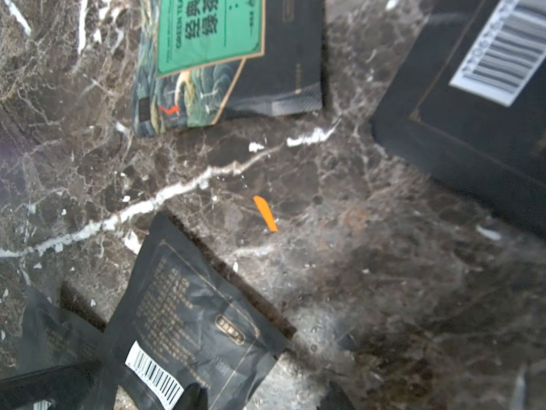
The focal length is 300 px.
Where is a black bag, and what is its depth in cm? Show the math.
Position in the image: (184, 332)
Edge pixels: (127, 289), (243, 407)
Apparent span = √((243 - 127)² + (407 - 289)²) = 165 px
Physical span ≈ 7.7 cm
Depth = focal length · physical span / apparent span = 300 · 7.7 / 165 = 14.0 cm
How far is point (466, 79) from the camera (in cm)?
8.3
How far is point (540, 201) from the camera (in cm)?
7.6
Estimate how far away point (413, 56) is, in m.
0.09
